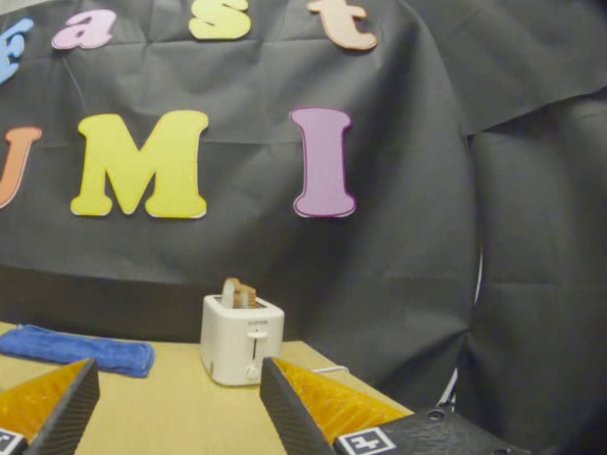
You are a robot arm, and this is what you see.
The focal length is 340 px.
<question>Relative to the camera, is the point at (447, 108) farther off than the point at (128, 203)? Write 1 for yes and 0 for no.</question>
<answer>1</answer>
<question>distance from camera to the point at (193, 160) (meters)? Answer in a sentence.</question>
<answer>Its depth is about 0.736 m.</answer>
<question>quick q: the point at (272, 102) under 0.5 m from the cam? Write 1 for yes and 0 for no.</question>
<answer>0</answer>
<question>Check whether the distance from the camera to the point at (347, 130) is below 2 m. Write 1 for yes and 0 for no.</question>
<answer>1</answer>
